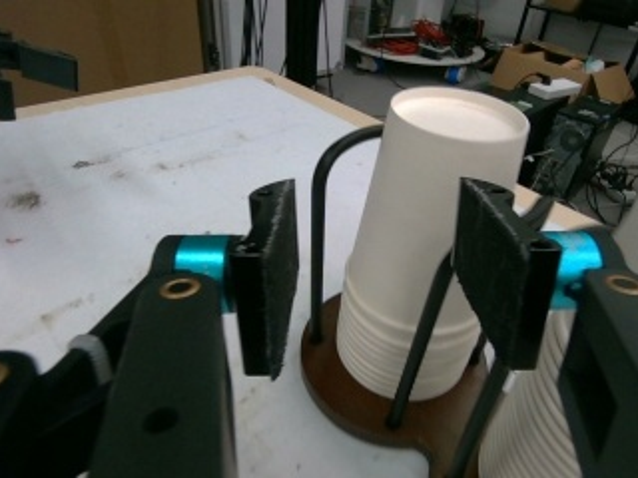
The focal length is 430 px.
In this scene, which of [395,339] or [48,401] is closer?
[48,401]

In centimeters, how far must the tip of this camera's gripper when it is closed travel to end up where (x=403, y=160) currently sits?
6.8

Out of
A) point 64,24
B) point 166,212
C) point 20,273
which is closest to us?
point 20,273

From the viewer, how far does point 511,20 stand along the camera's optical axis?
310.8 cm

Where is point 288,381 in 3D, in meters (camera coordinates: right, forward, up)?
(-0.017, 0.242, -0.079)

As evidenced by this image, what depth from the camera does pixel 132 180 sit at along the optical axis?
400 mm

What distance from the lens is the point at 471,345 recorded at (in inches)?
8.51

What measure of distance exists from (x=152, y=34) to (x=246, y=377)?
1873 mm

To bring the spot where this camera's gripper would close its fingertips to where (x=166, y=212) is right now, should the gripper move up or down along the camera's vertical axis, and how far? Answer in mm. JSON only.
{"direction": "up", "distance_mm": 29}

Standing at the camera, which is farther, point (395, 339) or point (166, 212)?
point (166, 212)

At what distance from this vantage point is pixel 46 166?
0.410 meters

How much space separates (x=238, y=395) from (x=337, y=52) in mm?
2496

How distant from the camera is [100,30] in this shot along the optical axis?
163.0 centimetres

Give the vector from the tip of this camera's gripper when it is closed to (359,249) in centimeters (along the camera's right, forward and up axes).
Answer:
(0.5, 9.6, 0.1)

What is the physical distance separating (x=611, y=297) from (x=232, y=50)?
6.965 ft

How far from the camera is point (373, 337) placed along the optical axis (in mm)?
210

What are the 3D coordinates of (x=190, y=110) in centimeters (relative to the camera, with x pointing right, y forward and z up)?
(-15.5, 53.2, 15.6)

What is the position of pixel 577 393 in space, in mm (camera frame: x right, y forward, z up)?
(43, 69, -26)

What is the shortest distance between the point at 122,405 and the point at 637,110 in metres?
2.903

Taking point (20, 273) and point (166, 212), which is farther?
point (166, 212)

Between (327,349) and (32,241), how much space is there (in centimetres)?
23.6

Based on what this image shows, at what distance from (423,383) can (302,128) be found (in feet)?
1.193

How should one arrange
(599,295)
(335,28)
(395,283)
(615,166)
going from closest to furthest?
(599,295), (395,283), (615,166), (335,28)

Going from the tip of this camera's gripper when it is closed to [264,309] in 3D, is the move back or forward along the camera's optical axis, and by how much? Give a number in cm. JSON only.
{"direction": "back", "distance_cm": 2.7}

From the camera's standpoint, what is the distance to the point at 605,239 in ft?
0.263

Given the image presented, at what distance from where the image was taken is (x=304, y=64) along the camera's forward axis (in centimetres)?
142.5

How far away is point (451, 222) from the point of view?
166 millimetres
